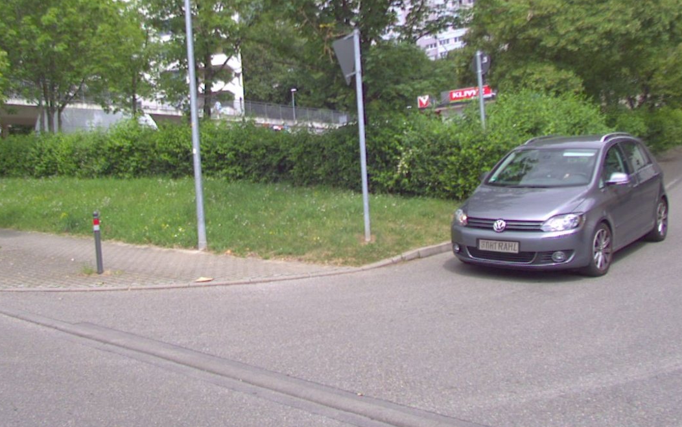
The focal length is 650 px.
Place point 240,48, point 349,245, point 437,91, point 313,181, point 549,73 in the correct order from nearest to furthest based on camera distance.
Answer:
1. point 349,245
2. point 437,91
3. point 313,181
4. point 549,73
5. point 240,48

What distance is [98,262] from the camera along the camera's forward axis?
10.2m

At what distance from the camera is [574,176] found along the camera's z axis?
8866mm

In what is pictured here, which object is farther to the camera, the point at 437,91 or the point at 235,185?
the point at 235,185

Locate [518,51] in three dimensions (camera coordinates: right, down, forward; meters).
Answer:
(4.48, -4.04, 17.02)

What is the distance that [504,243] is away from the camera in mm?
7927

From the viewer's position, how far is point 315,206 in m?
12.1

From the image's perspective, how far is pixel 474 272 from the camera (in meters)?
8.39

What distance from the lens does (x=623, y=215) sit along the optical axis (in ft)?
27.7

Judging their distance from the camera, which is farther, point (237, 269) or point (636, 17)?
point (636, 17)

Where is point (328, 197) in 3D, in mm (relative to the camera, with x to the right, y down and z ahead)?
(-279, -316, 13262)

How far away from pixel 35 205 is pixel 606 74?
16229 mm

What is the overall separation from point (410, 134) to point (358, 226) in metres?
2.90

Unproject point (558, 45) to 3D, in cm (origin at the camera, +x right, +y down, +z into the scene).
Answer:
(523, -398, 1628)

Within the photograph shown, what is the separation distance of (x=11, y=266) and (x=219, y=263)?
11.6ft

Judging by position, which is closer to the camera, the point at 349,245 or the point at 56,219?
the point at 349,245

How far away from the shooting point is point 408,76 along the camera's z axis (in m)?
13.2

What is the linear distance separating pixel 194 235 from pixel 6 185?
534 inches

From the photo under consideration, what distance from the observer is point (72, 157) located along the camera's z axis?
19.9m

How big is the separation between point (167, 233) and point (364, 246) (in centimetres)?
409

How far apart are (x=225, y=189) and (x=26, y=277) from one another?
592 cm

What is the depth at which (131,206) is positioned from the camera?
14774 mm

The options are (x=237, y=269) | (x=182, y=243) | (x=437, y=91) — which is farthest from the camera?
(x=437, y=91)
